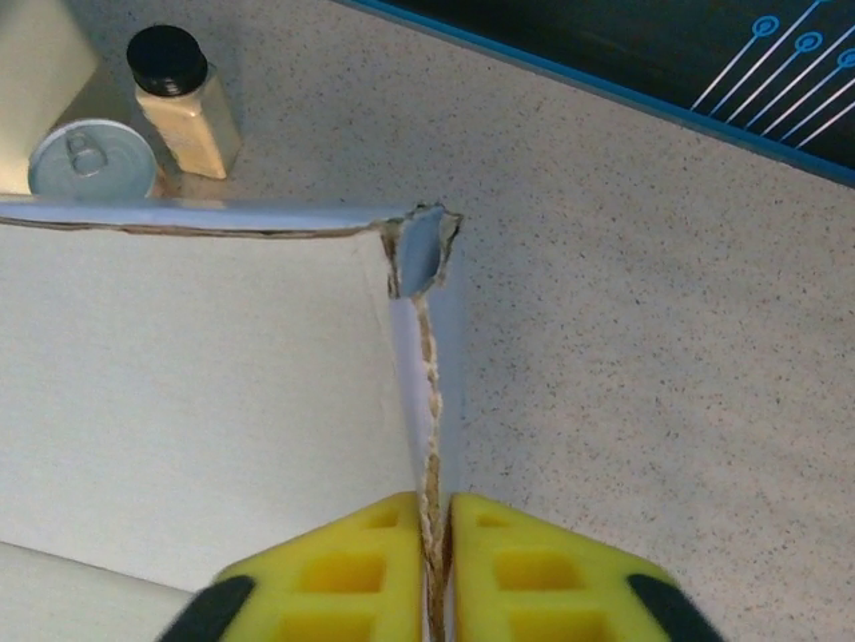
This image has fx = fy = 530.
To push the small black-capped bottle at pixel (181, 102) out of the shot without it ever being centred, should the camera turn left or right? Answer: right
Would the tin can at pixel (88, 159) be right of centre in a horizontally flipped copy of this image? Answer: yes
